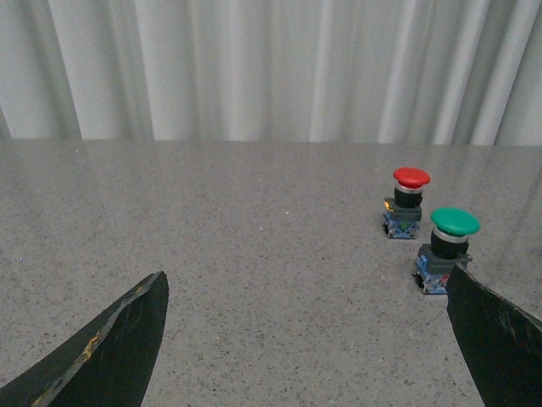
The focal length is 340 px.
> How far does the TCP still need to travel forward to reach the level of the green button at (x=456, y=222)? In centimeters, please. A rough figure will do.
Still 16 cm.
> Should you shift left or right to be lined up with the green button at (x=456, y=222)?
My answer: right.
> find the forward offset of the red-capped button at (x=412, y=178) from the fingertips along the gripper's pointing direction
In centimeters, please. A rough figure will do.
24 cm more.
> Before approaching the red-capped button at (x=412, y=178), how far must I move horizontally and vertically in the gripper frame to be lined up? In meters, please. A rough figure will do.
Shift 0.14 m to the right and 0.08 m down.
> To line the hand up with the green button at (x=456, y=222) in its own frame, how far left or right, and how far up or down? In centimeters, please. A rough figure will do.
The sideways and vertical offset from the gripper's axis to the green button at (x=456, y=222) is 15 cm to the right and 8 cm down.
